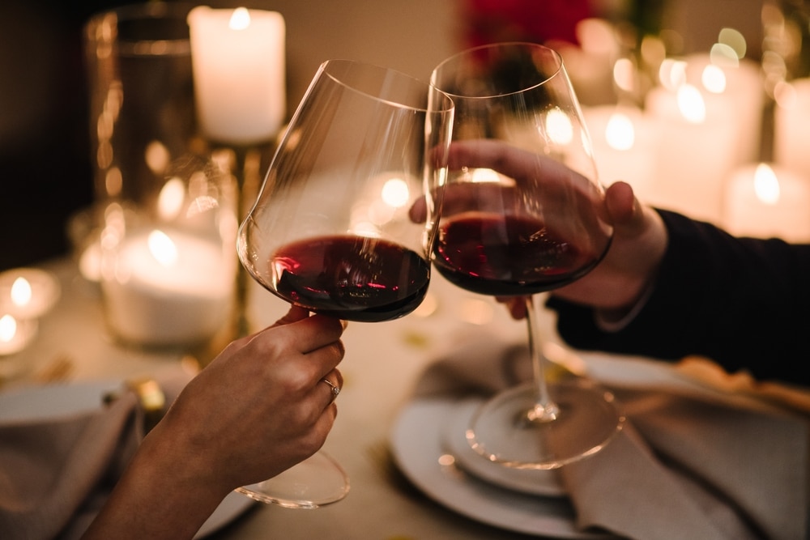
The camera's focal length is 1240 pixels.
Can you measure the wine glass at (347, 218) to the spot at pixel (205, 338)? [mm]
It's about 271 millimetres.
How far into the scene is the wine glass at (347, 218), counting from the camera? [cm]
63.7 centimetres.
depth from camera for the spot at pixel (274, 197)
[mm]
Depth: 610 millimetres.
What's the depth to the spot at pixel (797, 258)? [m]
Around 0.783 metres.
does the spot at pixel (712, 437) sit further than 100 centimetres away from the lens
no
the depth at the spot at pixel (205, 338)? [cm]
Looks like 87.3 centimetres.
